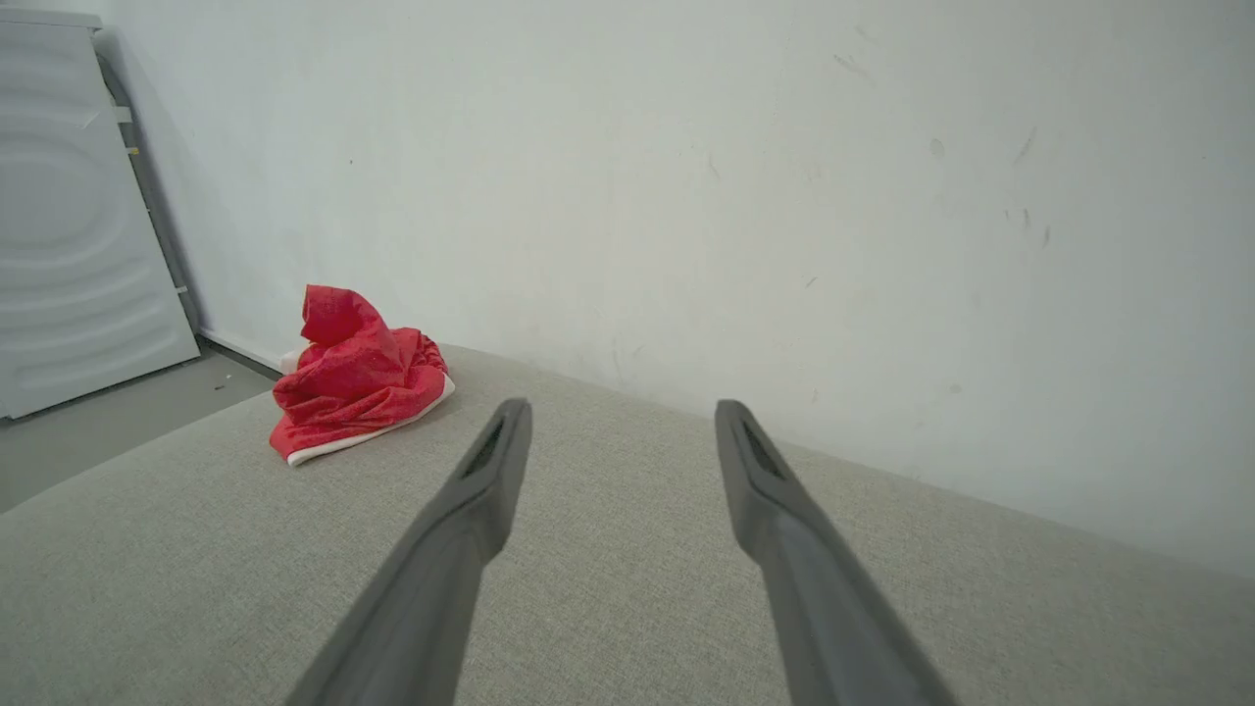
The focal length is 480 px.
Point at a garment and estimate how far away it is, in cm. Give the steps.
Location: (358, 378)
Edges: (282, 364), (428, 413)
Size in the image = √((428 - 282)² + (413 - 364)²) = 154 px
Real size ≈ 12.5 cm
Depth = focal length × real size / size in the image = 480 × 12.5 / 154 = 39.0 cm
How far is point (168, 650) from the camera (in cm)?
24.4
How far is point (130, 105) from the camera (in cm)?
118.4
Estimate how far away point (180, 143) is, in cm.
110.4
